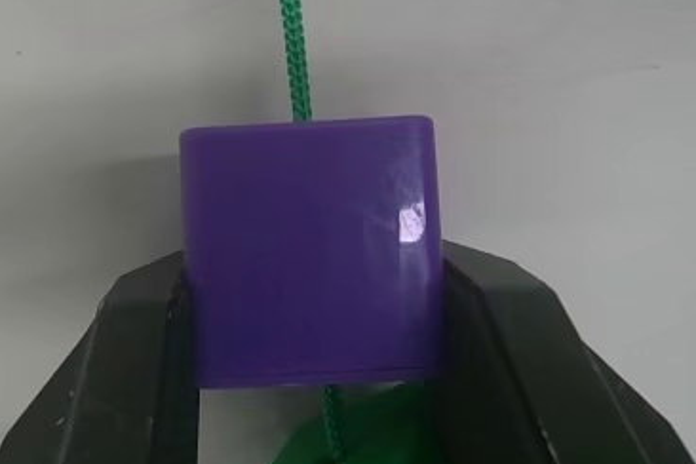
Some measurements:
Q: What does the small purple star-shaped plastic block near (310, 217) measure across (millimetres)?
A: 28 millimetres
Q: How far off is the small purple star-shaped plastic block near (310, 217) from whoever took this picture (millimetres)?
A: 84 millimetres
